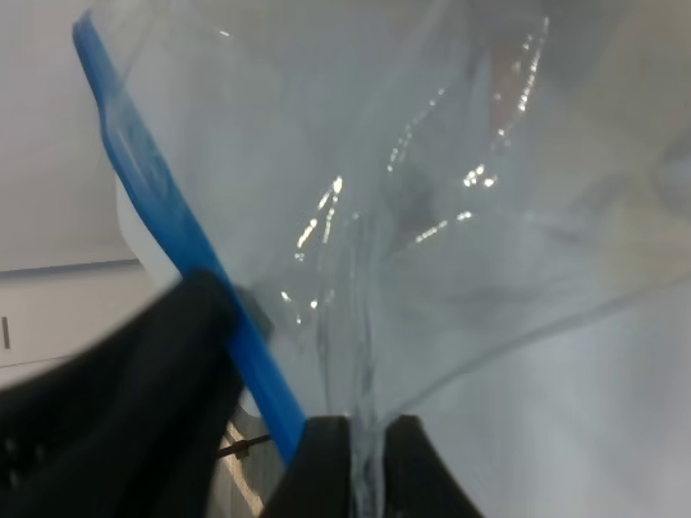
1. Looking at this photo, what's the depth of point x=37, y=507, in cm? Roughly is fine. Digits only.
9
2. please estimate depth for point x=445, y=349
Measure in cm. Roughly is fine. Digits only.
30
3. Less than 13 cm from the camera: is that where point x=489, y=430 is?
No.
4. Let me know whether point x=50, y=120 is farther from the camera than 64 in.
No.
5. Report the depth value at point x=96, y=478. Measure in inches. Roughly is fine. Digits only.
4
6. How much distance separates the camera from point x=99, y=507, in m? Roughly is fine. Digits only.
0.10
